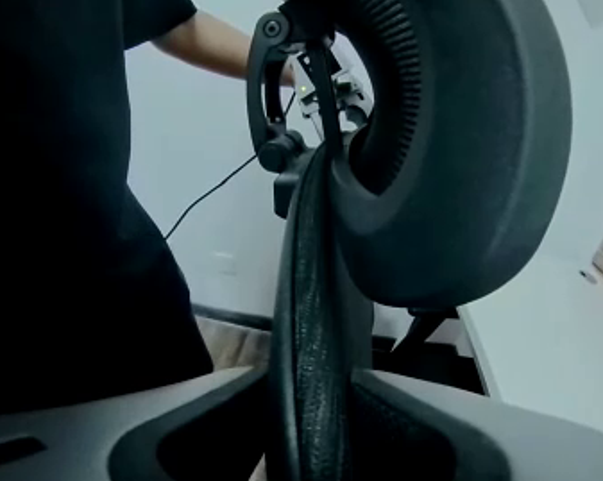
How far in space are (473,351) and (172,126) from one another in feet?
3.41

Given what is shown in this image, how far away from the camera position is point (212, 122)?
813 mm

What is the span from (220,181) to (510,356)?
93.0cm

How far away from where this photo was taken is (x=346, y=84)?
368mm

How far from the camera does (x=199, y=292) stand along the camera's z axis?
48.45 inches

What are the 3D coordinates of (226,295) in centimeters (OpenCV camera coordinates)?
(-34.5, 25.3, 120.5)

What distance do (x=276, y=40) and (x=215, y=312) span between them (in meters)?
1.23

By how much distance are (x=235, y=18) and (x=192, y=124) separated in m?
0.35

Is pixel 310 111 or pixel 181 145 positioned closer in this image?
pixel 310 111

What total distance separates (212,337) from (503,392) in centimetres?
120.8

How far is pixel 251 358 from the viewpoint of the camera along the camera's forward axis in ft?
3.83

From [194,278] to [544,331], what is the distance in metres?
1.24

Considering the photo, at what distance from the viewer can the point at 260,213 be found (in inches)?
37.53

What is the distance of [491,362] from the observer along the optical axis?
0.35 meters

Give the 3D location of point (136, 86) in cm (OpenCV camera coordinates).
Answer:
(-57.2, -52.8, 78.5)

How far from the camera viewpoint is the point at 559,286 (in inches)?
20.62

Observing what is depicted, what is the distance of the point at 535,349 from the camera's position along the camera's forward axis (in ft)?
1.21

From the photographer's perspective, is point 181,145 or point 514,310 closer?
point 514,310

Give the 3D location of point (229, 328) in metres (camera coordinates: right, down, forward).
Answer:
(-0.356, 0.433, 1.285)

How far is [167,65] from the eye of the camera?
29.01 inches
